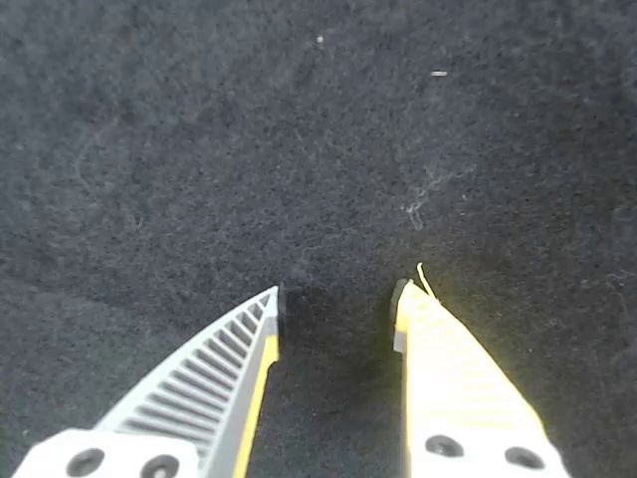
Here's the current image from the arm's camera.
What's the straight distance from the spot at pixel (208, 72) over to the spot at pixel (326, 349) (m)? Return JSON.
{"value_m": 0.09}
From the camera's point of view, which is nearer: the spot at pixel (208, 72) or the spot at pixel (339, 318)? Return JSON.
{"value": "spot at pixel (208, 72)"}
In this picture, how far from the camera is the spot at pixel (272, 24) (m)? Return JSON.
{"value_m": 0.11}
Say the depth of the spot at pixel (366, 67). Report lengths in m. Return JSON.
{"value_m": 0.11}
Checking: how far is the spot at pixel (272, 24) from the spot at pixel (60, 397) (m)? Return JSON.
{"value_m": 0.14}
